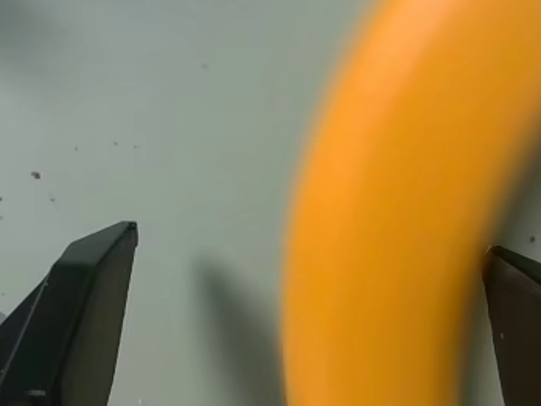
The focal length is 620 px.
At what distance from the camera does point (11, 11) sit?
161mm

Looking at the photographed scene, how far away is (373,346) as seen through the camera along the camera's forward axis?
11.0 centimetres

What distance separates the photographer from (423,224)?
11.3 cm

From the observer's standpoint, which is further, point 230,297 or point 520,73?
point 230,297

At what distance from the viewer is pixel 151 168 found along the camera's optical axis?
15.4 centimetres

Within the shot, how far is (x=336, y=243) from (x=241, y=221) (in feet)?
0.139

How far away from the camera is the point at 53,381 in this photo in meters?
0.079

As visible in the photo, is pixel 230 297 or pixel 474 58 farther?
pixel 230 297

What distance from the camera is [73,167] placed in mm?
160

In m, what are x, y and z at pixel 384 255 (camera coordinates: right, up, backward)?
(0.020, -0.010, -0.111)

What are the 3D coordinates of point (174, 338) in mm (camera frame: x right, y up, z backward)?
(-25, -35, -157)

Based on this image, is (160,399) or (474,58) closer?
(474,58)

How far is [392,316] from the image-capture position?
110 mm

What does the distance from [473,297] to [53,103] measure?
114 millimetres

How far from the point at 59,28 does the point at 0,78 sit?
2.2 centimetres

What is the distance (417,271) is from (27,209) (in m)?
0.108

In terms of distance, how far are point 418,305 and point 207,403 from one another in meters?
0.072

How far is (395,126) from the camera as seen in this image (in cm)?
11.3

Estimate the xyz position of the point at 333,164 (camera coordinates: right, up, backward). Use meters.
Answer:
(0.012, 0.007, -0.115)

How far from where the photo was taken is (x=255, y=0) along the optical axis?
14.2cm
